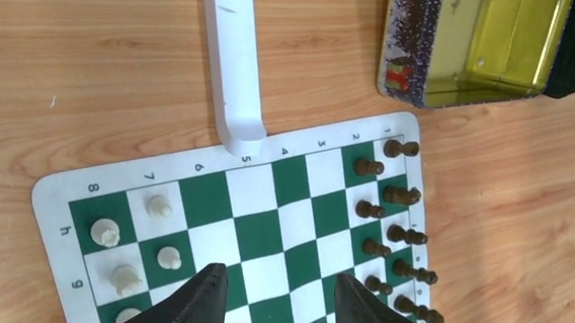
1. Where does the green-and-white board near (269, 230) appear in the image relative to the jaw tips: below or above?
above
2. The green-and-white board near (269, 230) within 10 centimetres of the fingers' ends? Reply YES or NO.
NO
